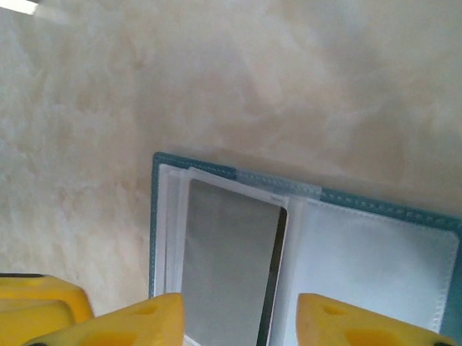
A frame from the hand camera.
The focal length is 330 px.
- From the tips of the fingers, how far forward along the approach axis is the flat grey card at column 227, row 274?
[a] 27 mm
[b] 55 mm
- b
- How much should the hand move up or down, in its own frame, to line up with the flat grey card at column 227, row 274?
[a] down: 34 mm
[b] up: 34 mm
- a
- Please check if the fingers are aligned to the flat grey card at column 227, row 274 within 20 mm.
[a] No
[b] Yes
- a
